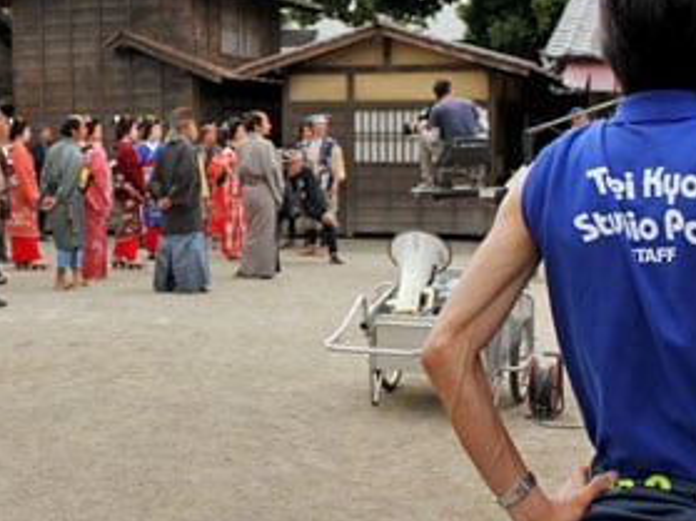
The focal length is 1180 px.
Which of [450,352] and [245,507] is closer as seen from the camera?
[450,352]

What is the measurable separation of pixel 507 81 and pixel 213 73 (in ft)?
16.4

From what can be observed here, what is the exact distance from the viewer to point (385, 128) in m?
19.0

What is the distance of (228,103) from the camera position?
71.4 feet

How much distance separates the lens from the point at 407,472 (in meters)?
5.88

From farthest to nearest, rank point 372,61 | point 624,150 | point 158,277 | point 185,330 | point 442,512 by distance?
point 372,61 → point 158,277 → point 185,330 → point 442,512 → point 624,150

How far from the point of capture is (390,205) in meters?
19.1

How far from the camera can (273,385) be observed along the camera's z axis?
790cm

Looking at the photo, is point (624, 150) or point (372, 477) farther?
point (372, 477)

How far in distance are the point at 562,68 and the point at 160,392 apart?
1120 centimetres

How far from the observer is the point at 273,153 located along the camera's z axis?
1366 centimetres

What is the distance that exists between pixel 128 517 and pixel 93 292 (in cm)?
755

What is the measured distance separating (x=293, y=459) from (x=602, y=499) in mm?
4379

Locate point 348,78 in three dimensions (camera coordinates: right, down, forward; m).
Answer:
(0.00, -2.96, 19.03)

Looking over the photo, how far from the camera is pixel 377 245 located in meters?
18.6

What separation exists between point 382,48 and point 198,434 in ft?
42.9

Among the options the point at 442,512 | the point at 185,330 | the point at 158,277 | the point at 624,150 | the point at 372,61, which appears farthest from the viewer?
the point at 372,61

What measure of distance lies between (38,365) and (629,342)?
23.3ft

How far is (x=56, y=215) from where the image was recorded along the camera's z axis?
1247 cm

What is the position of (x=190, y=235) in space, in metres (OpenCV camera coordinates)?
(-1.67, -0.27, 12.42)

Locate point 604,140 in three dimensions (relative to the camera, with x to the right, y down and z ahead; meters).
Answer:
(0.40, -0.19, 1.85)

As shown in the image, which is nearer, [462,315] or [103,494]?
[462,315]

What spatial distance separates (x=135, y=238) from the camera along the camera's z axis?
1494cm
